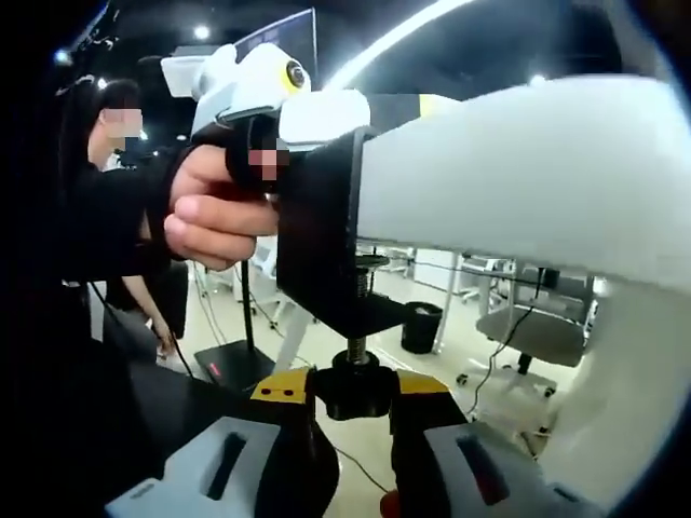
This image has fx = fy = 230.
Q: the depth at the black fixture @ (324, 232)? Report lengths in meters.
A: 0.062
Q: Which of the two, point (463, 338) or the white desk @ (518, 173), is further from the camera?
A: point (463, 338)
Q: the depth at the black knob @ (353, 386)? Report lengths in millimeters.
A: 88
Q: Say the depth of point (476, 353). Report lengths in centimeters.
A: 126.2
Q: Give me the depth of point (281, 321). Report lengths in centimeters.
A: 154.5
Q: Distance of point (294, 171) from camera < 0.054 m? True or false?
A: false
